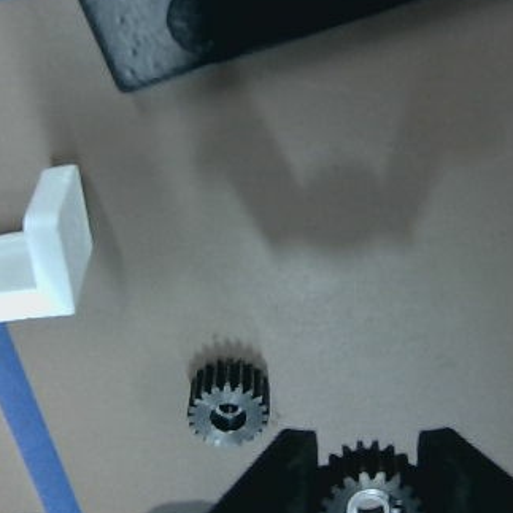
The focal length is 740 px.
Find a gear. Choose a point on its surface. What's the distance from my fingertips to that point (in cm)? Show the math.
Where the fingertips would meet: pixel (364, 459), depth ≈ 16.0 cm
Gear: pixel (227, 410), depth ≈ 19.7 cm
Ahead = object depth - fingertip depth = 19.7 - 16.0 = 3.7 cm
Right of the fingertips ≈ -3.4 cm
Down from the fingertips ≈ 0.0 cm
Straight-line distance = √(ahead² + right² + down²) = √(3.7² + (-3.4)² + 0.0²) = 5.0 cm
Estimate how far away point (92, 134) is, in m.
0.169
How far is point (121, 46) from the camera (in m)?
0.150
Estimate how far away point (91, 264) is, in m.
0.183
